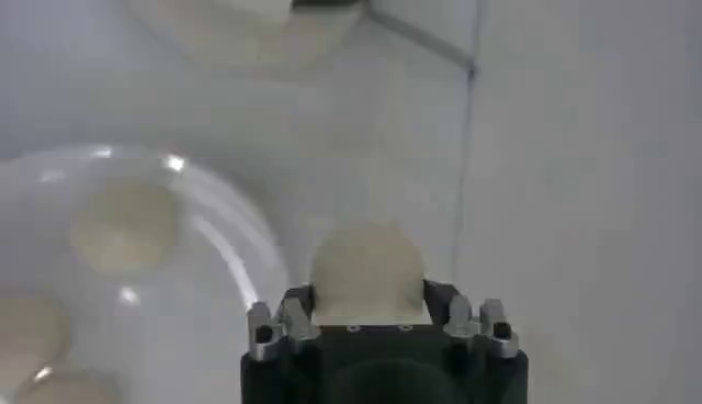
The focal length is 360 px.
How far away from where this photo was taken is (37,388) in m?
0.294

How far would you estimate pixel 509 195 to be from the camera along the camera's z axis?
417 millimetres

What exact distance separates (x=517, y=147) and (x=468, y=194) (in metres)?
0.096

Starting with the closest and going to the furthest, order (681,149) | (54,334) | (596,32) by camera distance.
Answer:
(681,149) < (54,334) < (596,32)

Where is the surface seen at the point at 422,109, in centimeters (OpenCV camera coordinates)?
(9.4, -13.3, 48.7)

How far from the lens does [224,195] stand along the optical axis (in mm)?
353

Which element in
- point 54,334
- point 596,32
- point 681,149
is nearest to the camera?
point 681,149

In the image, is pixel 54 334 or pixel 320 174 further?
pixel 320 174

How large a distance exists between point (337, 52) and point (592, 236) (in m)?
0.343

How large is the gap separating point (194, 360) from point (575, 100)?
0.464 metres

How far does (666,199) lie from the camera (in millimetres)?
273

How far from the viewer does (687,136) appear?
0.271 m

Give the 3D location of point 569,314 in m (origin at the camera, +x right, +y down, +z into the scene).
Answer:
(0.196, 0.097, 0.321)

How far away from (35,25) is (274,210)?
27.0 cm

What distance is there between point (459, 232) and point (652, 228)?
236mm

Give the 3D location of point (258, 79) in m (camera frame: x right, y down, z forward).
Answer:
(-0.106, -0.142, 0.398)

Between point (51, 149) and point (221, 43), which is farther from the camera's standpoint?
point (221, 43)

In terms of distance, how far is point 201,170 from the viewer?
0.343 m

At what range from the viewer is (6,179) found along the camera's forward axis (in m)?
0.284

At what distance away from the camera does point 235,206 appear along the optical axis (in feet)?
1.172

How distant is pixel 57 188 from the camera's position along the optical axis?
0.302 metres

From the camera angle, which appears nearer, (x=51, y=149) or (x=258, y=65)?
(x=51, y=149)

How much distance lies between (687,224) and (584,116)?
14.0 centimetres
